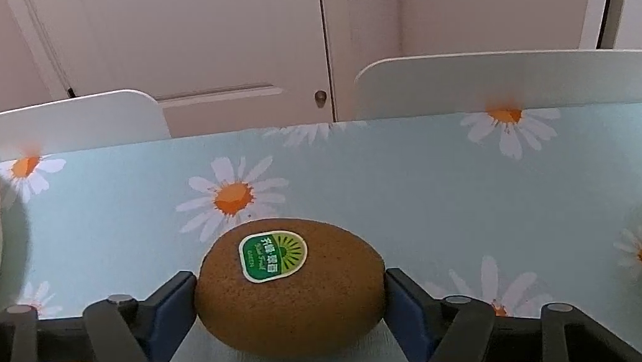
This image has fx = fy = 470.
1. narrower than 0.04 m, the brown kiwi @ (311, 312)?
1: No
2: Yes
1
2. need width of the green sticker
1: 0.034 m
2: 0.020 m
3: 0.059 m
2
3. What's the distance from my viewpoint to the green sticker?
1: 0.062 m
2: 0.043 m
3: 0.134 m
4: 0.092 m
3
4. Say how far the green sticker @ (270, 255) is from the brown kiwi @ (311, 312).
1: 0.010 m
2: 0.021 m
2
5. Along the viewing direction, how far away is the brown kiwi @ (311, 312)?
1: 0.126 m
2: 0.262 m
3: 0.061 m
4: 0.544 m
1
